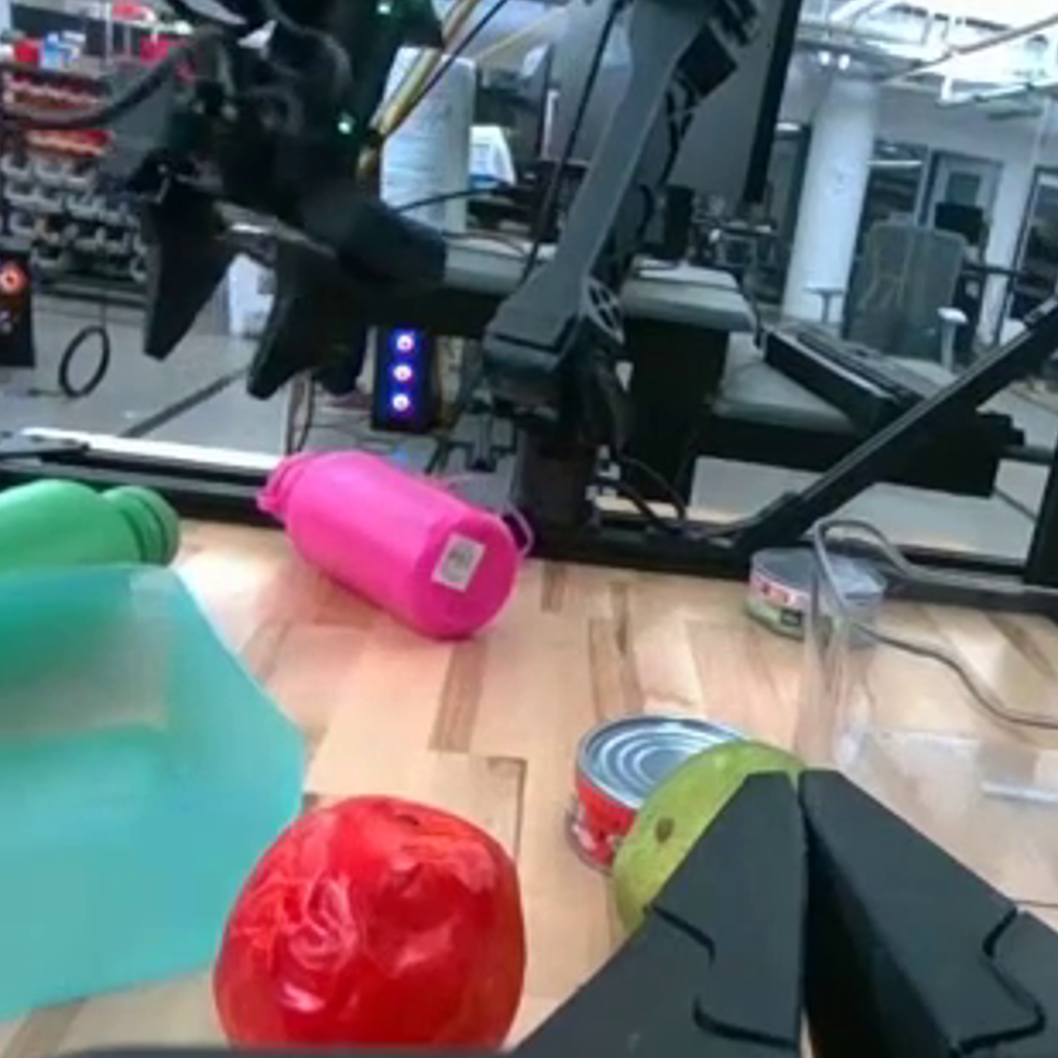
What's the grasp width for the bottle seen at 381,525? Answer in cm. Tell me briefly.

roughly 6.8 cm

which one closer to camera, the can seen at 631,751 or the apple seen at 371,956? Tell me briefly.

The apple is nearer the lens.

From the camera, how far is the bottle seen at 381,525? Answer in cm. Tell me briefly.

That's 58.5 cm.

